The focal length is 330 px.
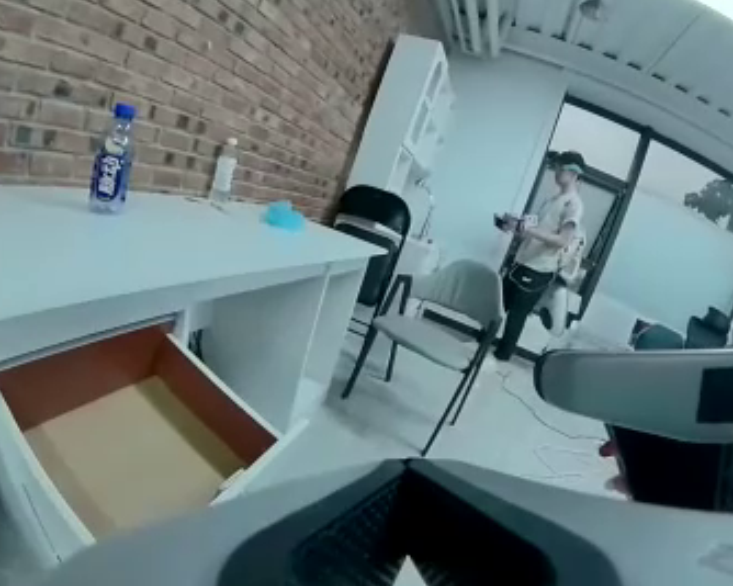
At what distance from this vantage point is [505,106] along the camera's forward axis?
105.38 inches

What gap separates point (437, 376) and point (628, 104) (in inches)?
121.15

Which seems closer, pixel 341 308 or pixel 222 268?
pixel 222 268

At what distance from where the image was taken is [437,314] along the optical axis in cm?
303.2

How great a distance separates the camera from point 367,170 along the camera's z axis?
1.859 meters

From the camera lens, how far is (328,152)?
1.721 m

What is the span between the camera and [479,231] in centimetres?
287.0

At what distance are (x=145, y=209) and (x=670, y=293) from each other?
12.977ft

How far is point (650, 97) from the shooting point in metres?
2.116

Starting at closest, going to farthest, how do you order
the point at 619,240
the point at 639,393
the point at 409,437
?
the point at 639,393 < the point at 409,437 < the point at 619,240

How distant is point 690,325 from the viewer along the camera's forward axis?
1.803m

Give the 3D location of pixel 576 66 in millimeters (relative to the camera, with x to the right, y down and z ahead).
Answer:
(1843, -2091, 2335)

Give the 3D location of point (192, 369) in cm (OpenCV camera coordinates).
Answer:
(-28.2, 12.1, 49.9)

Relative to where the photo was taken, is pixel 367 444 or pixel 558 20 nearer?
pixel 367 444

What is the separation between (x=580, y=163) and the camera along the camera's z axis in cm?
197.2

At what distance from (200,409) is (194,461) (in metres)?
0.089

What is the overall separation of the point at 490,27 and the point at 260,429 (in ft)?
10.039

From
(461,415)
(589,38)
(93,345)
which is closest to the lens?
(93,345)

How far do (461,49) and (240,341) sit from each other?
3.173m

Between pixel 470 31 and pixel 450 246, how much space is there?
1894 millimetres

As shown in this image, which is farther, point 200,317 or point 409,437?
point 409,437

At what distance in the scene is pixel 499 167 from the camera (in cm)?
275.7

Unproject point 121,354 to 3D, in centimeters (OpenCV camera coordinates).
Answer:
(-36.4, 8.7, 43.4)
